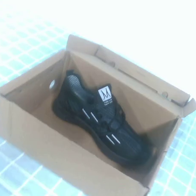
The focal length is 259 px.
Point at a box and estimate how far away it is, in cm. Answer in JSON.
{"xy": [40, 134], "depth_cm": 46.4}
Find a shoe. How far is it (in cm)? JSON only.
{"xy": [101, 119], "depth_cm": 57.6}
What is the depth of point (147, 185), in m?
0.420
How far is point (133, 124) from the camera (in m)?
0.649
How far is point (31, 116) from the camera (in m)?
0.449
